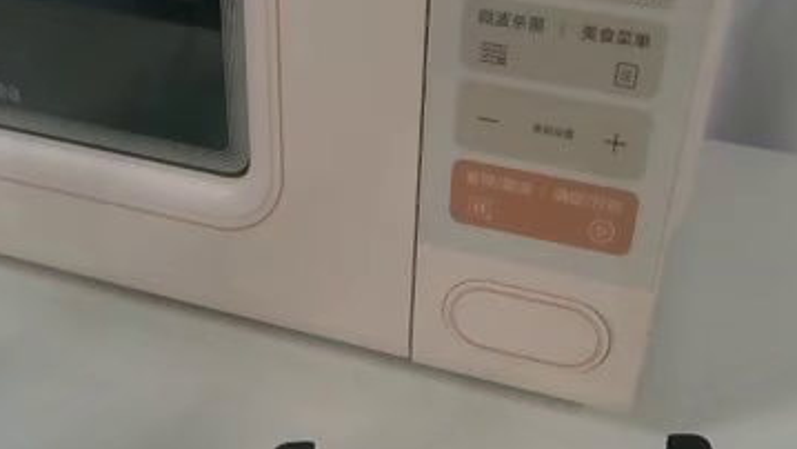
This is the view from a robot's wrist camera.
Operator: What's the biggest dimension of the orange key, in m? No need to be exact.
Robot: ~0.06 m
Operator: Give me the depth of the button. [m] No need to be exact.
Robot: ~0.30 m
